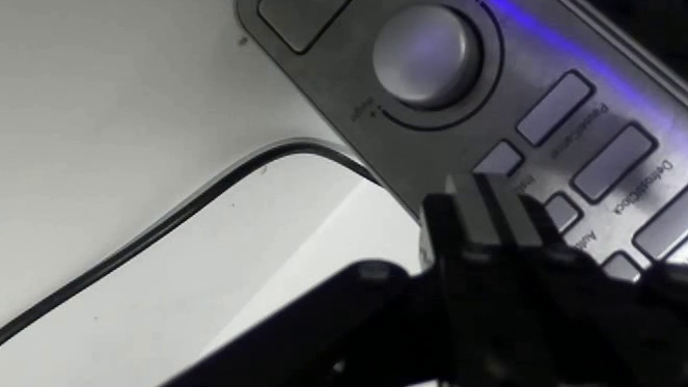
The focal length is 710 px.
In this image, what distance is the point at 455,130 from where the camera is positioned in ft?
0.697

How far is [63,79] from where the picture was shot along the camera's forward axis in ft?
0.801

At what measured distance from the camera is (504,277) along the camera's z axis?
0.119 metres

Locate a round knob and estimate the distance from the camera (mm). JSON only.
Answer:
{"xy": [425, 58], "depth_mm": 208}

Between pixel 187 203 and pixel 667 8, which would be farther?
pixel 187 203

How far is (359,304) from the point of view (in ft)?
0.377

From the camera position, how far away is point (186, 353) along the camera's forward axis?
22.84 inches

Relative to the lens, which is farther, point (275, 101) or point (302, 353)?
point (275, 101)

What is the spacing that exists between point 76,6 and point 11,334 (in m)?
0.206

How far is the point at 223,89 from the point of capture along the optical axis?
1.040 ft

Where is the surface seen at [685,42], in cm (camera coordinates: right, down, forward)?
(9.1, -4.1, 18.7)

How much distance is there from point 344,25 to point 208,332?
39.9cm

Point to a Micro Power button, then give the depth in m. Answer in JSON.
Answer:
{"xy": [678, 220], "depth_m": 0.187}

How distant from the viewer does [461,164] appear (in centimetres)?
21.2

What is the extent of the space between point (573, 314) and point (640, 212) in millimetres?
95

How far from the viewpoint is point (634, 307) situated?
107 millimetres

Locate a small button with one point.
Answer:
(500, 158)

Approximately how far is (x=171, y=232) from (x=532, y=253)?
0.967 ft

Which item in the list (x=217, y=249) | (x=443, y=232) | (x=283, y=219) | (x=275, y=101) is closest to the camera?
(x=443, y=232)

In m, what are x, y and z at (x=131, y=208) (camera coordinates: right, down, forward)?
(-0.102, 0.007, 0.343)
